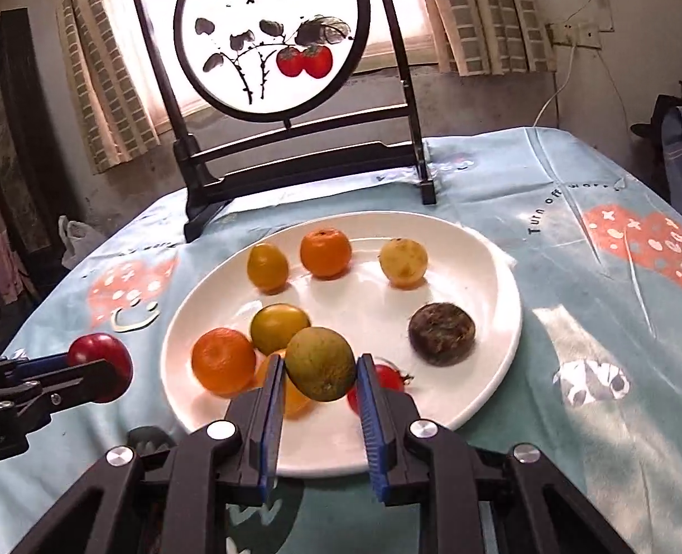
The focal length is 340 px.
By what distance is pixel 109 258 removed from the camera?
1.570 ft

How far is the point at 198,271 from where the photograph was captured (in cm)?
37.6

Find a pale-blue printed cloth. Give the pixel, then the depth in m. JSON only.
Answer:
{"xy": [607, 316], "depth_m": 0.183}

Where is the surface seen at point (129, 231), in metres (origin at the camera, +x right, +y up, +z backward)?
(-0.411, 0.090, -0.574)

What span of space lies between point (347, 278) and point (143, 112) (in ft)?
3.690

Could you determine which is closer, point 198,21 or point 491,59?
point 198,21

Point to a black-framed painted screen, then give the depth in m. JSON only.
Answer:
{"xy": [272, 25], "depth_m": 0.353}

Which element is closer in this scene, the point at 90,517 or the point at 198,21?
the point at 90,517

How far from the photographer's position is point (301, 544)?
13.2 cm

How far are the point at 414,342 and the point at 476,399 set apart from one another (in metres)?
0.065

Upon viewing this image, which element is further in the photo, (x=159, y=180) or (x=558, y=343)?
(x=159, y=180)

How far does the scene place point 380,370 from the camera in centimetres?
17.7

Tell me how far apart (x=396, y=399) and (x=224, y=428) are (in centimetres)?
4.8

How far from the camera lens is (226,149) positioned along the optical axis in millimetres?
465

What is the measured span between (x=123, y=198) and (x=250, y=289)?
1348 mm

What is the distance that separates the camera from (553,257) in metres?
0.246

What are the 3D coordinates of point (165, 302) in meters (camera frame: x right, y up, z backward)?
(-0.193, -0.028, -0.343)

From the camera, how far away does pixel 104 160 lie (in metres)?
0.926

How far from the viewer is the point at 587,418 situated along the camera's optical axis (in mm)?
130

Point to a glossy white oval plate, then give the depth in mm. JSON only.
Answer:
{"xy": [490, 271], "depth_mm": 234}
